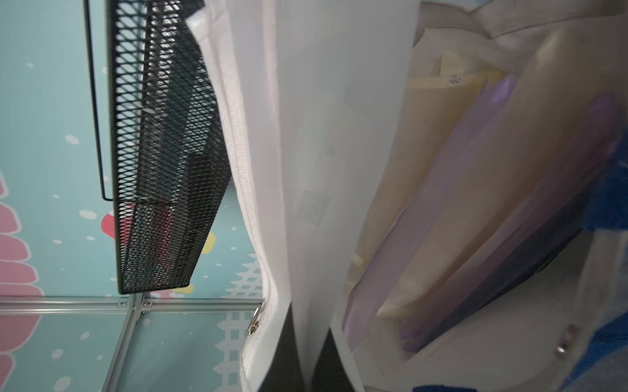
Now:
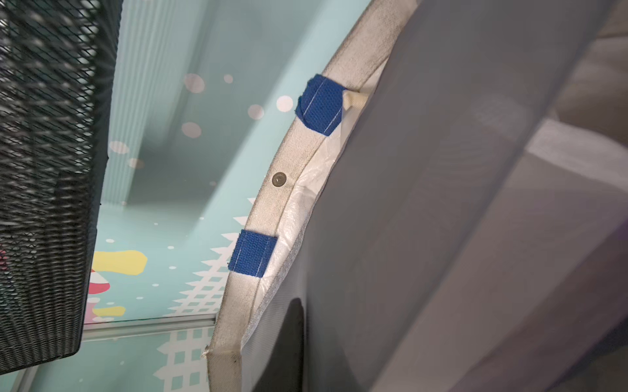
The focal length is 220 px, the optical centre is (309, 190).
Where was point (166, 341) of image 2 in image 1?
[224, 319]
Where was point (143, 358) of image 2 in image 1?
[207, 331]
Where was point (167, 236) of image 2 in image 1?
[233, 218]
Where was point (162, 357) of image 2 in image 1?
[221, 332]
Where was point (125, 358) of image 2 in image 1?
[193, 329]
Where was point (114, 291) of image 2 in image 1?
hidden
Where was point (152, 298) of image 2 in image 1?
[214, 278]
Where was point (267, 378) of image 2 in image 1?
on the gripper
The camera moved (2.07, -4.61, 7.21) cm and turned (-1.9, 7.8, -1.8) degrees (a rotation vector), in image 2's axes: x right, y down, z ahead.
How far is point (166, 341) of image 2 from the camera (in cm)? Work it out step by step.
In image 1: (224, 319)
Lens distortion: small, but non-square pixels can throw off triangulation
Estimated depth ~ 72.1 cm
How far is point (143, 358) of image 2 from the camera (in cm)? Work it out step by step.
In image 1: (207, 331)
Lens distortion: small, but non-square pixels can throw off triangulation
Estimated depth ~ 66.4 cm
